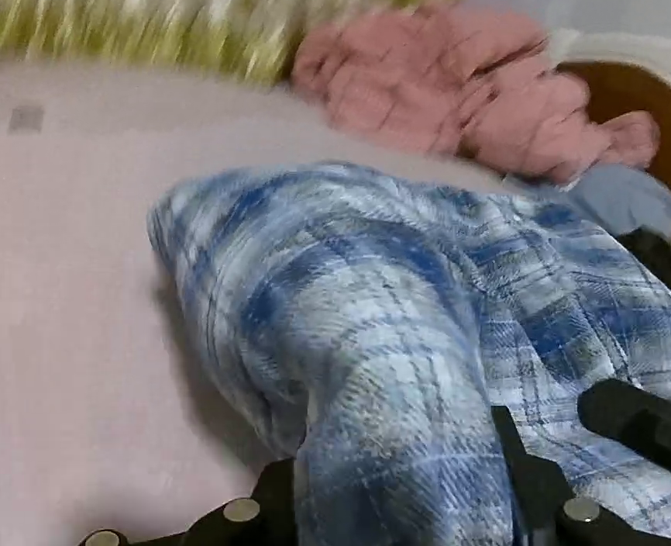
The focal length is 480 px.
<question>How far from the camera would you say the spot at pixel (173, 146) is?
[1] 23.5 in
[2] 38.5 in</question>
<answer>[1] 23.5 in</answer>
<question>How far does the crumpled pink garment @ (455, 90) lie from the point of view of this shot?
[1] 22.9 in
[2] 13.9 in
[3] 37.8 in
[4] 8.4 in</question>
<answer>[3] 37.8 in</answer>
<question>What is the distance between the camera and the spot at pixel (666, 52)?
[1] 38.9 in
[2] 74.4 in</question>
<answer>[1] 38.9 in</answer>
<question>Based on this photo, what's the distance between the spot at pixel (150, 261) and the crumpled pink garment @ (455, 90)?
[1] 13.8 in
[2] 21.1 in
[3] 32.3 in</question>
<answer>[3] 32.3 in</answer>
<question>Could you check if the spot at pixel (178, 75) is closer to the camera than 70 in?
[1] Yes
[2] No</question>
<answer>[1] Yes</answer>
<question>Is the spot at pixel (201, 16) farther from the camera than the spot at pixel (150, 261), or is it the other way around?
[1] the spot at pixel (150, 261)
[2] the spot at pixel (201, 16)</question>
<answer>[2] the spot at pixel (201, 16)</answer>
